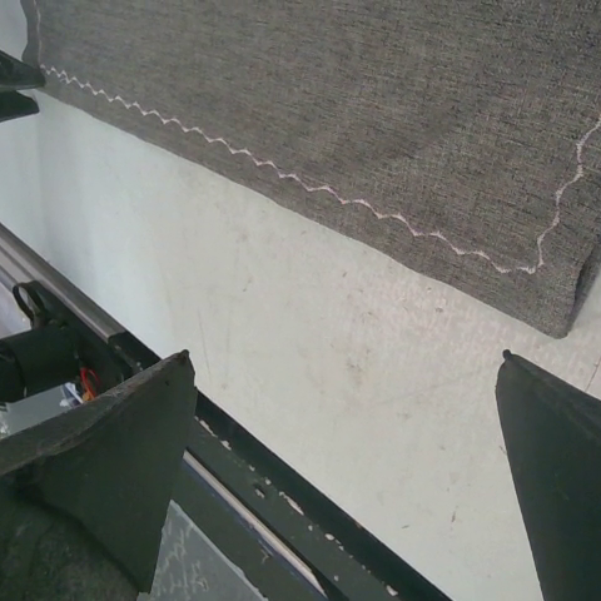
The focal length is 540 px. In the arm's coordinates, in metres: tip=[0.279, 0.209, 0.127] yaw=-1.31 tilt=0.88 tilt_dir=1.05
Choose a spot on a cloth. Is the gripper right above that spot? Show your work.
Cloth: pixel (443, 124)
Going straight down, the gripper lands at: (518, 276)
Error right in the image ~ -0.040 m
Error up in the image ~ 0.061 m
Image right, in the arm's axes = (cos(yaw), sin(yaw)) = (cos(-1.31), sin(-1.31)) = (0.258, -0.966)
Image up, in the arm's axes = (-sin(yaw), cos(yaw)) = (0.966, 0.258)
Move = error right * image right + error up * image up = -0.040 * (0.258, -0.966) + 0.061 * (0.966, 0.258) = (0.049, 0.054) m
Goal = tip + move = (0.279, 0.209) + (0.049, 0.054) = (0.328, 0.263) m
Distance to move = sqrt(0.049**2 + 0.054**2) = 0.073 m
Lined up (within 0.02 m)? 0.073 >= 0.02, so no
